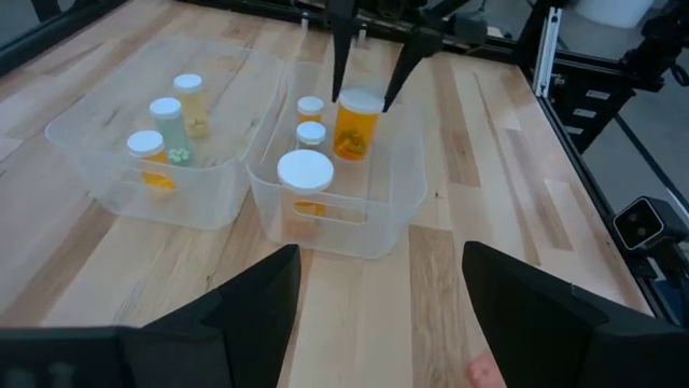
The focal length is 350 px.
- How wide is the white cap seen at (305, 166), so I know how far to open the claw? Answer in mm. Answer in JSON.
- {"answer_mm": 43}
